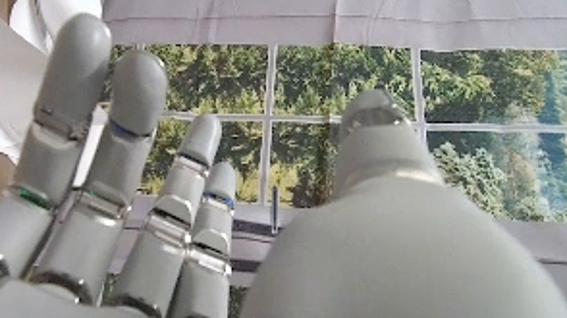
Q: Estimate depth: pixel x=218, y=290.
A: 0.124 m.
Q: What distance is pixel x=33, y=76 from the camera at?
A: 0.367 m.
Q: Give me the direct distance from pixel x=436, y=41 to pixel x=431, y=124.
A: 0.128 m.
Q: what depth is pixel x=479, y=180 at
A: 0.586 m.
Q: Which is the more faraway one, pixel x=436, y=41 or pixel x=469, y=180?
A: Pixel x=436, y=41.
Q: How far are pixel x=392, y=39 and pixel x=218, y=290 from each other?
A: 0.606 m.
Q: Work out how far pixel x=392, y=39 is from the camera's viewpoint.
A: 0.676 m.
